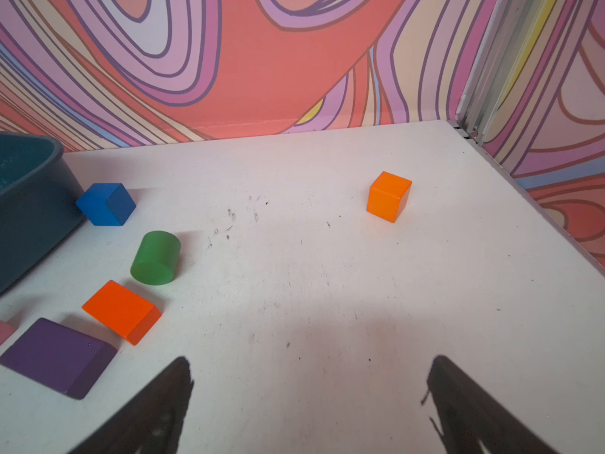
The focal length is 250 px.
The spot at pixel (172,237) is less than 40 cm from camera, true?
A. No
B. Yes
B. Yes
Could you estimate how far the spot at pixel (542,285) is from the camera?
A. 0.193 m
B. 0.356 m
A. 0.193 m
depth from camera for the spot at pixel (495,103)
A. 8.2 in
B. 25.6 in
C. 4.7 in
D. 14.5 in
D. 14.5 in
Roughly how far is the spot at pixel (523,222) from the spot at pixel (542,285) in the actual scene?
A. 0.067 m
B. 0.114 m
A. 0.067 m
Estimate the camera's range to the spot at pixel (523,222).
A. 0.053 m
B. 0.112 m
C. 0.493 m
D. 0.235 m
D. 0.235 m
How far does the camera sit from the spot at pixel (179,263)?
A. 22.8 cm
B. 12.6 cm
A. 22.8 cm
